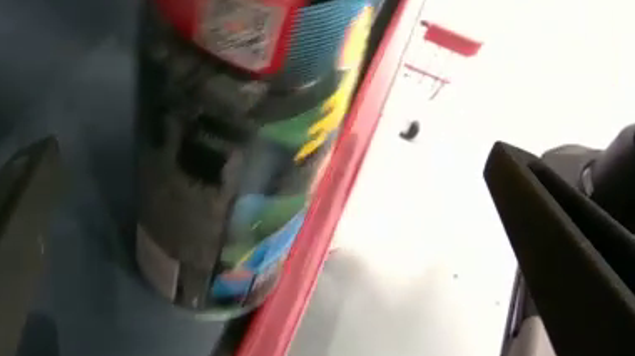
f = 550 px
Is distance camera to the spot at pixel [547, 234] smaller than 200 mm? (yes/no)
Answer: yes
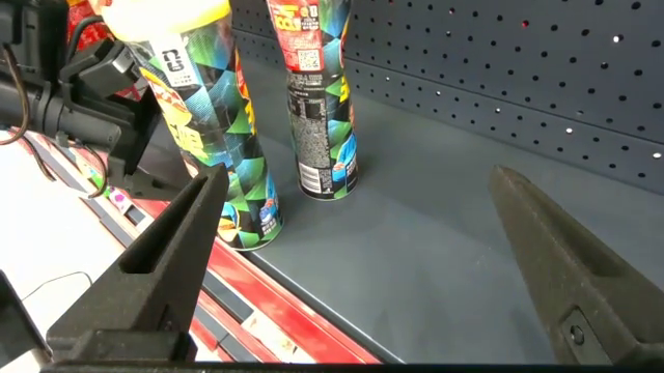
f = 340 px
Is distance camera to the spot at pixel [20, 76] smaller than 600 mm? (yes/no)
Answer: yes
